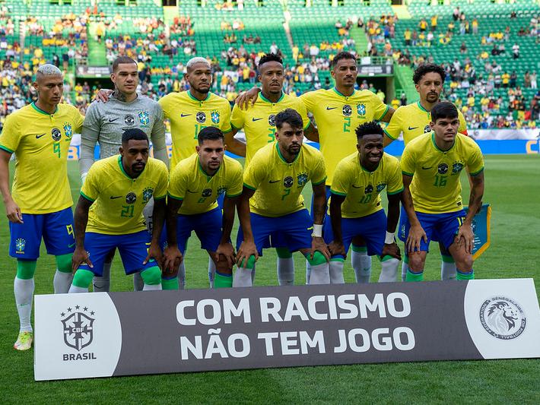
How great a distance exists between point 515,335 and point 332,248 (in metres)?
1.70

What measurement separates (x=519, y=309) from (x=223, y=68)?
3487cm

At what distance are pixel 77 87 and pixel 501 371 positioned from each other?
32209mm

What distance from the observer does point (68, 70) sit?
3625 centimetres

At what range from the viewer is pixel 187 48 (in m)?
39.9

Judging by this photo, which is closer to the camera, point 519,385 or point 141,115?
point 519,385

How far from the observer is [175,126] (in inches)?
256

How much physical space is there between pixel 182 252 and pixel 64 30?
36.7 metres

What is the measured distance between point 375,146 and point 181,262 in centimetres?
193

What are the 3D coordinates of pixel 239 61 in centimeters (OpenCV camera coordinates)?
(-170, -780, 3888)

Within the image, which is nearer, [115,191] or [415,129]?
[115,191]

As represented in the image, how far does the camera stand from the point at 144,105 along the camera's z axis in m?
6.16

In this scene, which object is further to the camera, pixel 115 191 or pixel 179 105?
pixel 179 105

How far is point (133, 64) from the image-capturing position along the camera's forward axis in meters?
6.08

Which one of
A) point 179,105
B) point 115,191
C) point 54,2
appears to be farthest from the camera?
point 54,2

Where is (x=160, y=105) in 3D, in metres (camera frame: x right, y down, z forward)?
(-0.99, -0.87, 6.36)

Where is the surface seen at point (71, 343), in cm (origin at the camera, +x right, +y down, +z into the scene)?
(-134, 96, 477)

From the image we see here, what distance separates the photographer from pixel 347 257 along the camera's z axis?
9.88m

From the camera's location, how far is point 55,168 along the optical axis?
19.2 ft

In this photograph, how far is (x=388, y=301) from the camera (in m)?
5.08

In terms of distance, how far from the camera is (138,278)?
6.43m

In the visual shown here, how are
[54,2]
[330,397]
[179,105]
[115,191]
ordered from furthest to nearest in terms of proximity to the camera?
[54,2] → [179,105] → [115,191] → [330,397]

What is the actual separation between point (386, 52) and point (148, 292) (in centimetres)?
3673
